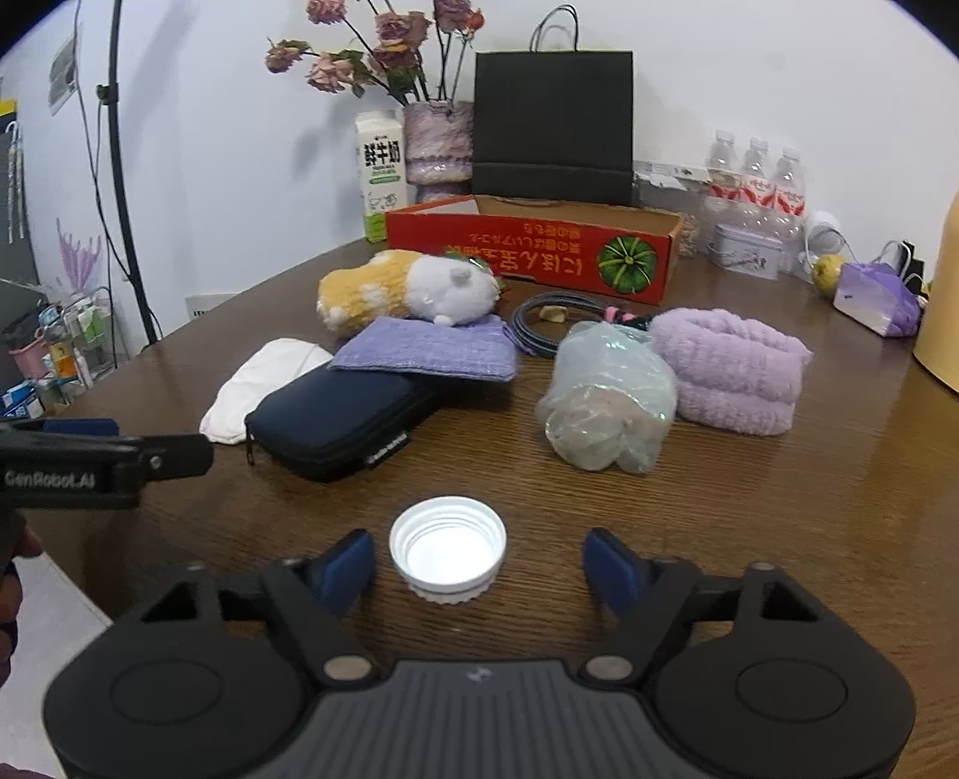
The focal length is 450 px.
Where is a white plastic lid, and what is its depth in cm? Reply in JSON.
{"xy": [448, 545], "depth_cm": 15.4}
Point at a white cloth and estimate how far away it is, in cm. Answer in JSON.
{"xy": [281, 361], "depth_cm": 28.3}
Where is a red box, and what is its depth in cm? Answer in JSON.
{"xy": [604, 250], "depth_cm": 39.4}
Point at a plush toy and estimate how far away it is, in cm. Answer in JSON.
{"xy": [401, 282], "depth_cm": 32.8}
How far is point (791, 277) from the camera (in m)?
0.586
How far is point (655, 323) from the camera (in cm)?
23.2
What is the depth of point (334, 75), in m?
0.485
